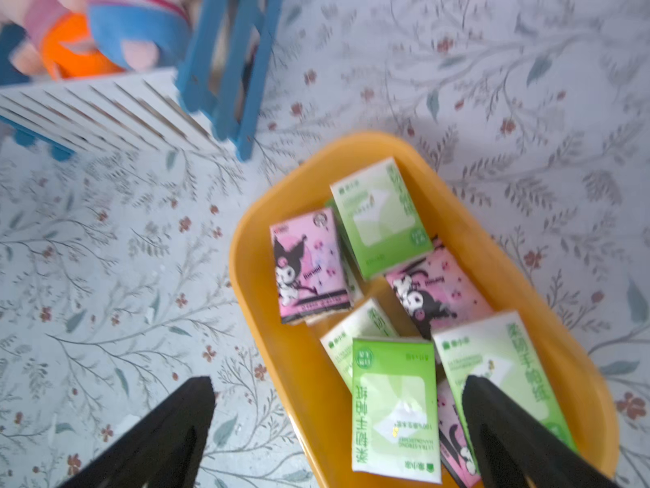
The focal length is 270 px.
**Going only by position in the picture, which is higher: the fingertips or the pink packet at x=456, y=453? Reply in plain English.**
The fingertips are higher in the picture.

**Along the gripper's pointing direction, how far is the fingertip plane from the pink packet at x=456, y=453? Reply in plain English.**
To be level with the pink packet at x=456, y=453, the gripper must still advance 3.9 cm.

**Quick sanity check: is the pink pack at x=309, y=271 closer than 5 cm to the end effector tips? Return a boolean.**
False

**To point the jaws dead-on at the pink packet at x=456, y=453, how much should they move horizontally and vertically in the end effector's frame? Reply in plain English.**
The in-plane displacement from the gripper axis to the pink packet at x=456, y=453 amounts to 7.7 cm to the right and 10.8 cm down.

